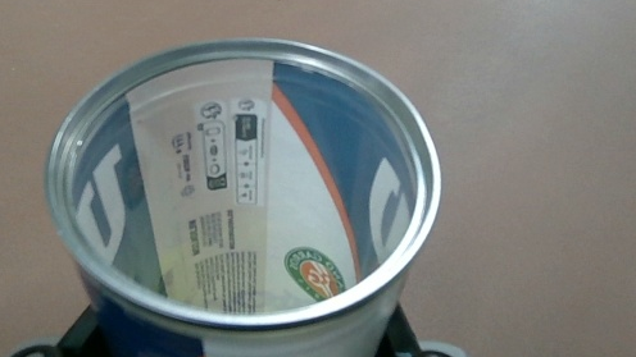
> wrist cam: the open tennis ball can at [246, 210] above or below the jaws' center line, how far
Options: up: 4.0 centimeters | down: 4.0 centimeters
up: 4.0 centimeters
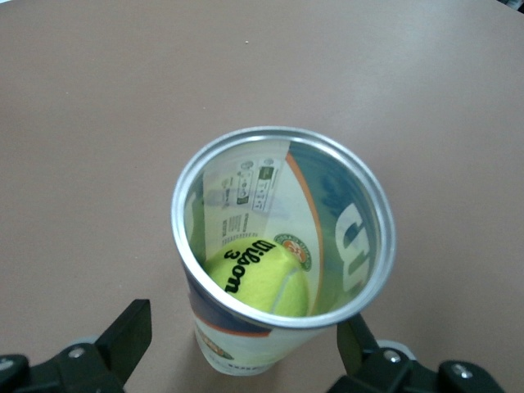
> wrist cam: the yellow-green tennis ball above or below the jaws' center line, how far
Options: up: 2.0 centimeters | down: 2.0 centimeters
up: 2.0 centimeters
